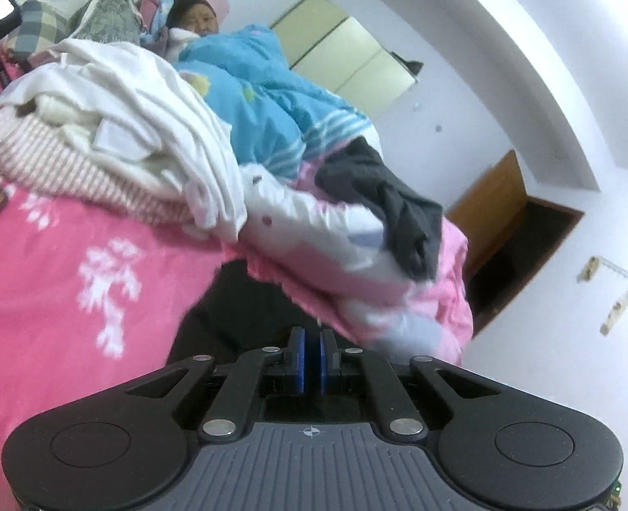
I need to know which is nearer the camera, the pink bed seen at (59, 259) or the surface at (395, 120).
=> the pink bed seen at (59, 259)
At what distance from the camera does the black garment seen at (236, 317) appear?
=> about 379 millimeters
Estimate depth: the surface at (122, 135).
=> about 325 millimeters
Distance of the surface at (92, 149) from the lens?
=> about 302 millimeters
